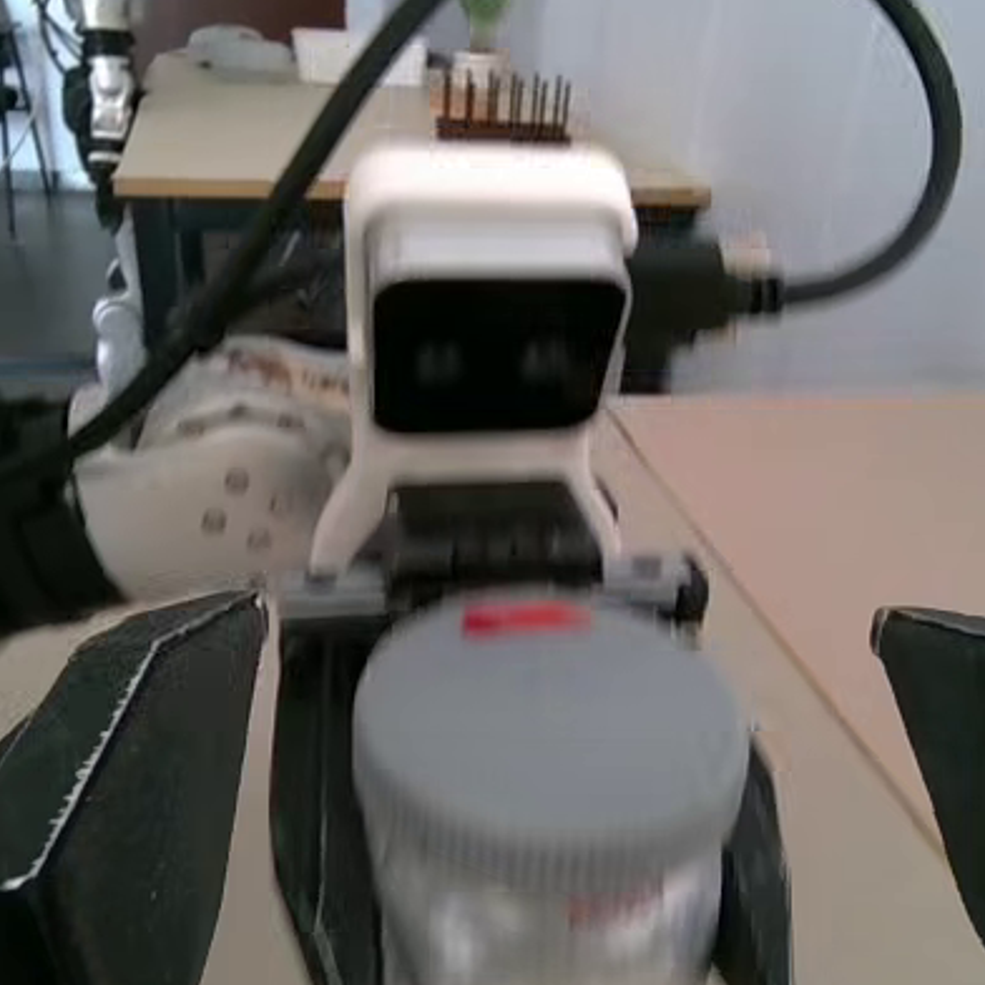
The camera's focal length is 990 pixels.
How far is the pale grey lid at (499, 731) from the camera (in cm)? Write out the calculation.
Physical size: about 4.4 cm
Edges: (354, 702), (741, 780)
Apparent size = sqrt((741 - 354)^2 + (780 - 702)^2) = 395 px
Depth = focal length * physical size / apparent size = 990 * 4.4 / 395 = 11.0 cm
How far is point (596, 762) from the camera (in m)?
0.107
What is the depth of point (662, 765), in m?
0.108
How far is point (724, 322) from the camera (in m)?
0.184
